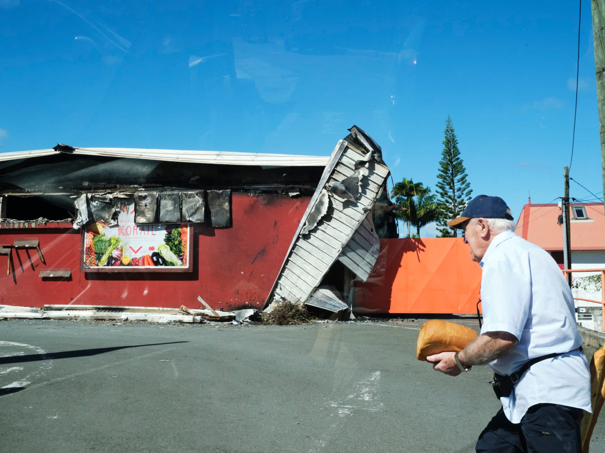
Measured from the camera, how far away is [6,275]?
49.1ft

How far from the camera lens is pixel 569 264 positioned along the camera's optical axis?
2761 cm

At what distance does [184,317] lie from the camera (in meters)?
12.4

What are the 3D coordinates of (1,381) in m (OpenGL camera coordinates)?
(-3.44, -1.77, -5.81)

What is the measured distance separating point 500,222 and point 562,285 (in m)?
0.39

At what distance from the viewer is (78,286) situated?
14593mm

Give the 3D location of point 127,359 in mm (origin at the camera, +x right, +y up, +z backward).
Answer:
(-2449, -1859, -7108)

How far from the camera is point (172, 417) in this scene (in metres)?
4.61

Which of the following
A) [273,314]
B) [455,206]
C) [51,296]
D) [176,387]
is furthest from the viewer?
[455,206]

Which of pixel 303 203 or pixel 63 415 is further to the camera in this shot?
pixel 303 203

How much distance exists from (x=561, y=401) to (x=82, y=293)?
14522 mm

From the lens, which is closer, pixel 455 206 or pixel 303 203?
pixel 303 203

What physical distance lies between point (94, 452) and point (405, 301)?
36.8ft

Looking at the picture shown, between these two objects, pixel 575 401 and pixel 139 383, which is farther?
pixel 139 383

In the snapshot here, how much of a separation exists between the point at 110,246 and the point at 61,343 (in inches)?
238

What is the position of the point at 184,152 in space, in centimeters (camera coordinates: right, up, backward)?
(-322, 203, -1393)

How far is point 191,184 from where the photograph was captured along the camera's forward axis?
14.2 metres

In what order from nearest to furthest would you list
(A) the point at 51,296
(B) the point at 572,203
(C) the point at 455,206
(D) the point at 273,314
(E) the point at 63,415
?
(E) the point at 63,415, (D) the point at 273,314, (A) the point at 51,296, (B) the point at 572,203, (C) the point at 455,206

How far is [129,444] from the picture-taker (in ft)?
13.0

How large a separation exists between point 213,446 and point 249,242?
32.6 feet

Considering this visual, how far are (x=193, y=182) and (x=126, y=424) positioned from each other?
10.4 meters

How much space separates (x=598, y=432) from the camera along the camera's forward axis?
4329 mm

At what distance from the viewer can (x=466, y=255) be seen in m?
14.2
